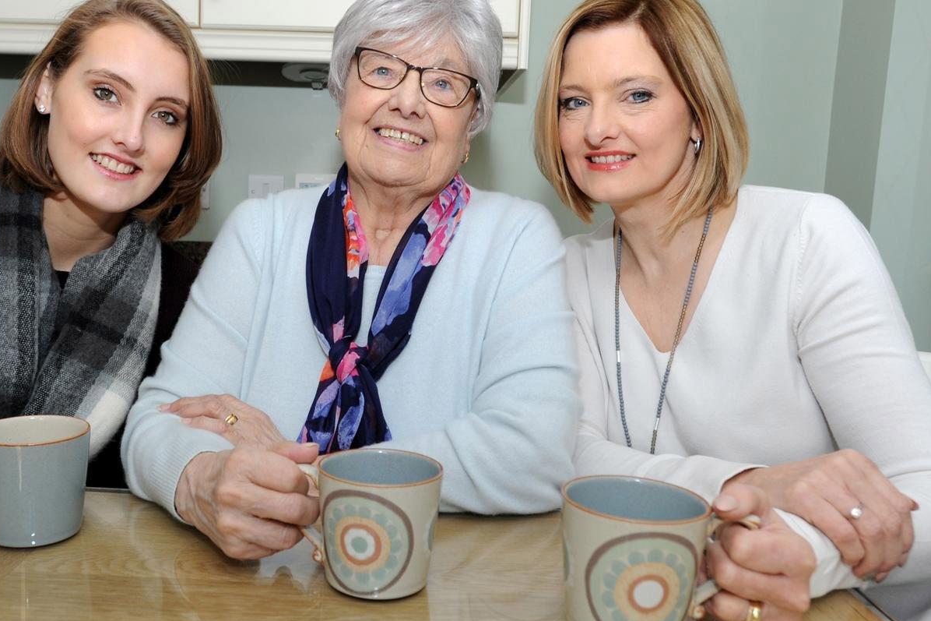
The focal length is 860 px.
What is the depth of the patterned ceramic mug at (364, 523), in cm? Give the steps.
Opposite edges: (373, 447), (373, 600)
Real size ≈ 11.1 cm
Apparent size = 600 - 447 = 153 px
Depth = focal length · real size / apparent size = 860 · 11.1 / 153 = 62.4 cm
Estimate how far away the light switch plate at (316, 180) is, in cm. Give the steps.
Opposite edges: (294, 179), (333, 179)
Real size ≈ 10.4 cm
Apparent size = 333 - 294 = 39 px
Depth = focal length · real size / apparent size = 860 · 10.4 / 39 = 229.3 cm
